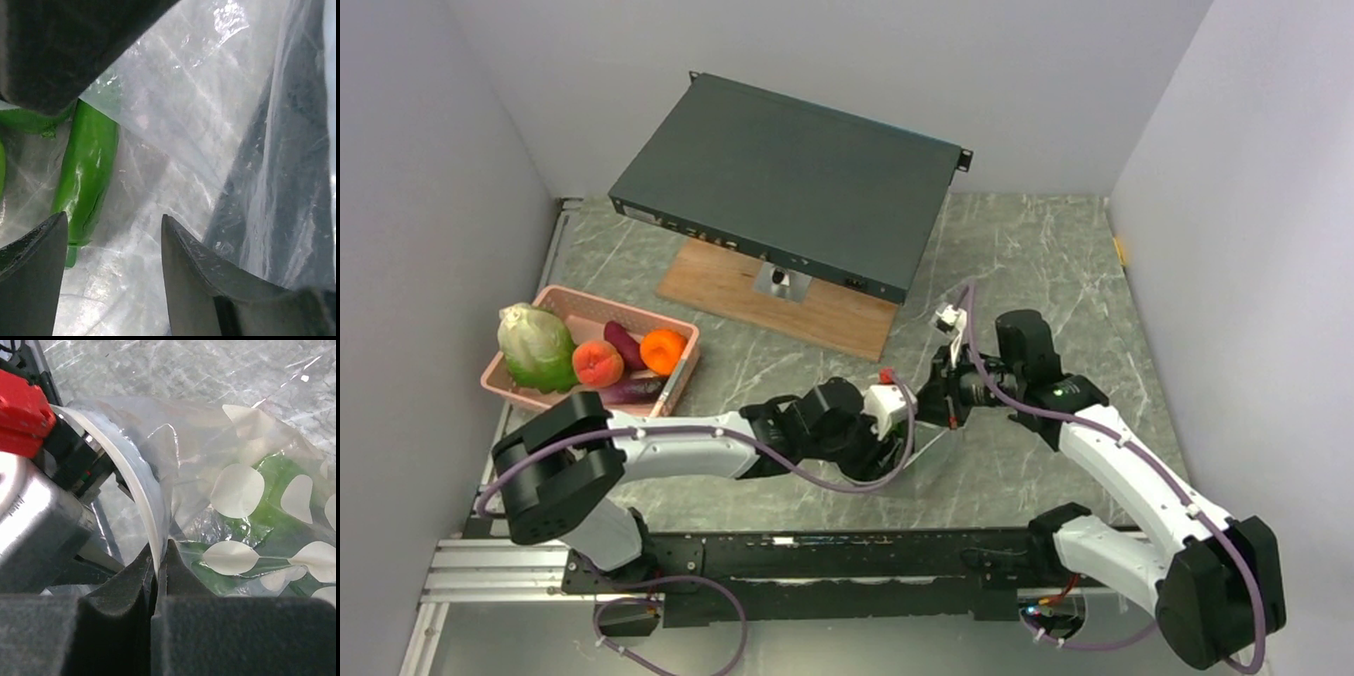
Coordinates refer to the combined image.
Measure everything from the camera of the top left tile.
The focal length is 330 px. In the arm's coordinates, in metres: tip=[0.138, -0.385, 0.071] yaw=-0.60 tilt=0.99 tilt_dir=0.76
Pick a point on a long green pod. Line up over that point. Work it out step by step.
Long green pod: at (88, 170)
Spot straight below the gripper: (97, 218)
Error right in the image ~ -0.007 m
Error up in the image ~ 0.026 m
Image right, in the arm's axes = (cos(yaw), sin(yaw)) = (cos(-0.60), sin(-0.60)) = (0.825, -0.565)
Image up, in the arm's axes = (-sin(yaw), cos(yaw)) = (0.565, 0.825)
Move = error right * image right + error up * image up = -0.007 * (0.825, -0.565) + 0.026 * (0.565, 0.825) = (0.009, 0.025) m
Target = tip + move = (0.138, -0.385) + (0.009, 0.025) = (0.147, -0.360) m
Distance to move = sqrt(0.009**2 + 0.025**2) = 0.027 m
Already lined up (within 0.02 m)? 0.027 >= 0.02, so no
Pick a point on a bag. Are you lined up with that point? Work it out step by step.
Bag: at (201, 98)
Spot straight below the gripper: (97, 218)
Error right in the image ~ 0.075 m
Error up in the image ~ 0.082 m
Image right, in the arm's axes = (cos(yaw), sin(yaw)) = (cos(-0.60), sin(-0.60)) = (0.825, -0.565)
Image up, in the arm's axes = (-sin(yaw), cos(yaw)) = (0.565, 0.825)
Move = error right * image right + error up * image up = 0.075 * (0.825, -0.565) + 0.082 * (0.565, 0.825) = (0.108, 0.025) m
Target = tip + move = (0.138, -0.385) + (0.108, 0.025) = (0.246, -0.360) m
Distance to move = sqrt(0.108**2 + 0.025**2) = 0.111 m
Lined up (within 0.02 m)? 0.111 >= 0.02, so no
